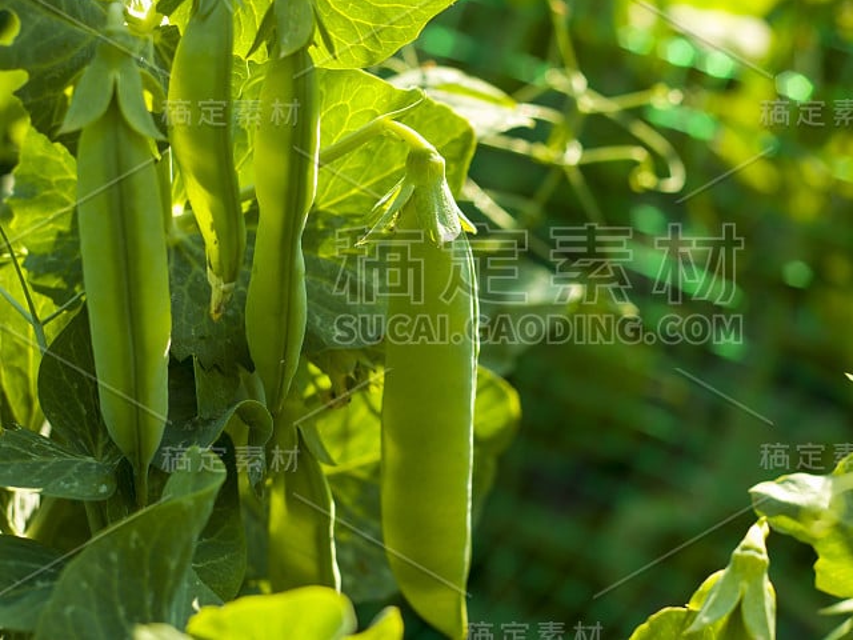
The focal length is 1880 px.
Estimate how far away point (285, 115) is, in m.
0.327
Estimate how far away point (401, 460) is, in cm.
35.4
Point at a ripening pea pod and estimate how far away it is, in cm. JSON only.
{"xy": [121, 244], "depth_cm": 31.2}
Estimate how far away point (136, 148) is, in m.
0.308
